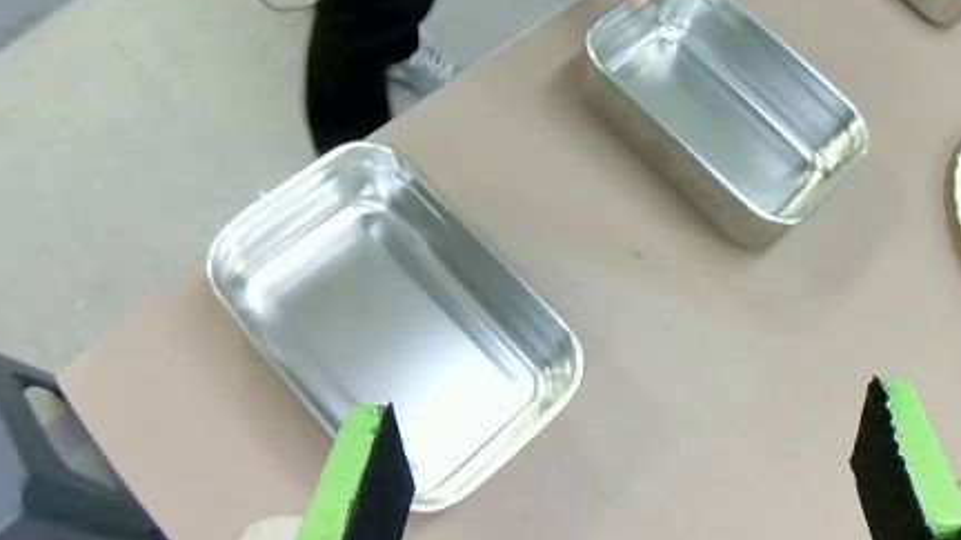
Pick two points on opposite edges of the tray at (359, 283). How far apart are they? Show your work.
True size ≈ 13.0 cm
Edges: (307, 403), (474, 236)
Size in pixels = √((474 - 307)² + (403 - 236)²) = 236 px
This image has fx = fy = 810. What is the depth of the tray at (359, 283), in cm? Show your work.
Distance = focal length × true size / size in pixels = 810 × 13.0 / 236 = 44.6 cm
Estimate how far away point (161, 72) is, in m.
1.50
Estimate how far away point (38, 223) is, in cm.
130.4
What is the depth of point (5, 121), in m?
1.37
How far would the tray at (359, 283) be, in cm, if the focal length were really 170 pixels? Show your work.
Distance = focal length × true size / size in pixels = 170 × 13.0 / 236 = 9.4 cm
